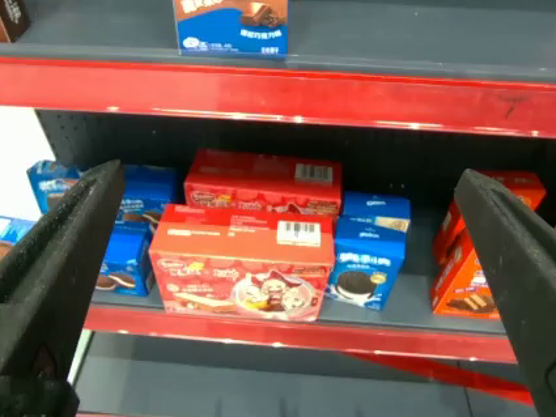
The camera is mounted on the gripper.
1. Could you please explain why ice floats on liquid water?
Ice floats because it is less dense than liquid water.
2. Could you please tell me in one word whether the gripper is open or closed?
Open
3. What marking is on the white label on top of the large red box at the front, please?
A black barcode
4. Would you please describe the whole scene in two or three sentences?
A gripper with two dark fingers is reaching towards a store-style shelf with red front edges. Boxes of packaged snacks in red, blue and orange-red sit on the middle shelf, and another blue box is on the shelf above. The shelf below looks mostly empty.
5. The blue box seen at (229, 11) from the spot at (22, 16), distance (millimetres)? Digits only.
191
